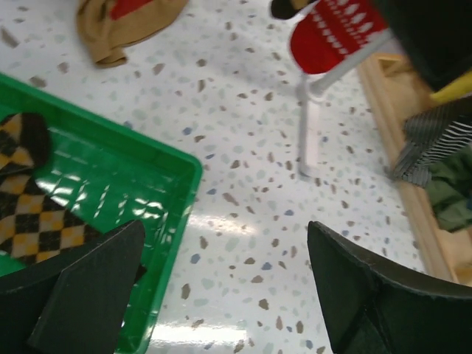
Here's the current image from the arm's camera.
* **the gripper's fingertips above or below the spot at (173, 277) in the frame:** above
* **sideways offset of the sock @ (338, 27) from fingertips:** right: 12.6cm
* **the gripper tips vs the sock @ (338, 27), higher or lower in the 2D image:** lower
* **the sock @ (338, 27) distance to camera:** 33.8cm
